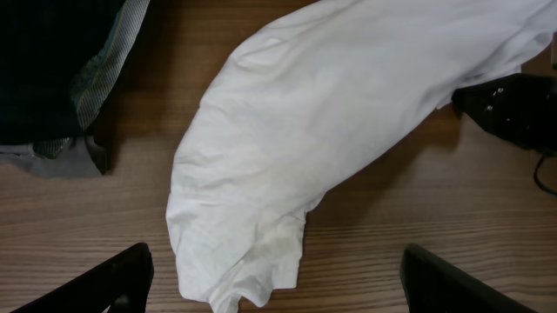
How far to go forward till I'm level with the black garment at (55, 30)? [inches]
7.0
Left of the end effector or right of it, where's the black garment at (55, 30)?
left
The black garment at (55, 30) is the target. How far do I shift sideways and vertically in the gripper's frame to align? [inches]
left by 7.2 and up by 2.5
